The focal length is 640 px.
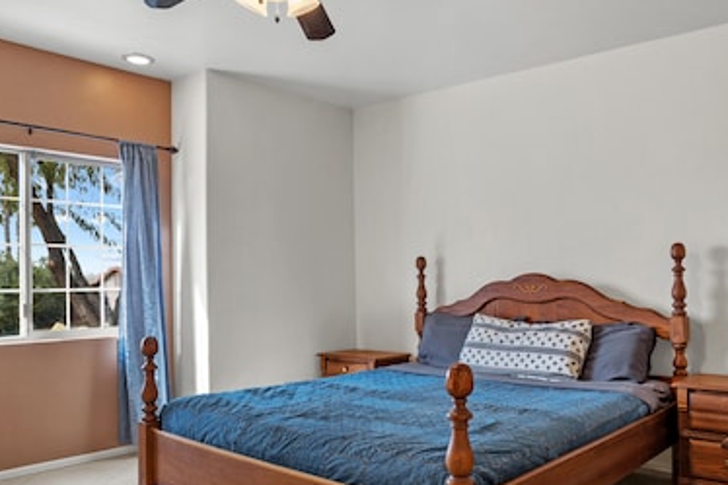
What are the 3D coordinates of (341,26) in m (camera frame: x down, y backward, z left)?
(-1.21, -3.70, 0.12)

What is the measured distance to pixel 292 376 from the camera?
4.84 meters

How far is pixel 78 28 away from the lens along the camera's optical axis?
380 centimetres

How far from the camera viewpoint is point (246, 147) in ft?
15.4

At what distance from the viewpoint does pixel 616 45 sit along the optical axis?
3938 millimetres

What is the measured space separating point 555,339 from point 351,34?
216cm

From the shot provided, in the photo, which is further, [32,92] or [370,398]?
[32,92]

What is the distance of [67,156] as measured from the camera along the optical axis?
4.31 meters

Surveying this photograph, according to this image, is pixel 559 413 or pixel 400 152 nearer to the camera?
pixel 559 413

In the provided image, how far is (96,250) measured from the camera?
14.6 ft

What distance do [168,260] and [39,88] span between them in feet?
4.37

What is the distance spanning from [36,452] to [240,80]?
280 cm

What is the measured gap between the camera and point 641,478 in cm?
362

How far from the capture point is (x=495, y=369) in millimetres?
3823

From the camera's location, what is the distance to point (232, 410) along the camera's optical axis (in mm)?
2906

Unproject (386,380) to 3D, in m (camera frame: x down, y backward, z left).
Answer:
(0.83, -3.75, -0.14)

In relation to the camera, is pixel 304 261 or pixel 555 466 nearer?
pixel 555 466

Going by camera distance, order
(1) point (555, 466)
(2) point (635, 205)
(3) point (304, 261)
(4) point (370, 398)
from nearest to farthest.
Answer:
(1) point (555, 466)
(4) point (370, 398)
(2) point (635, 205)
(3) point (304, 261)

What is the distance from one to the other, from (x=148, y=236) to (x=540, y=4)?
113 inches

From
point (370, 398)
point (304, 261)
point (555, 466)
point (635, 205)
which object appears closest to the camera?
point (555, 466)

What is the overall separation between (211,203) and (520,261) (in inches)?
85.3

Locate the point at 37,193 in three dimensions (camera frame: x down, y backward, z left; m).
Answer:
(-0.30, -4.22, 2.05)

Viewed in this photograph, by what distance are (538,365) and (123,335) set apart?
8.92 ft
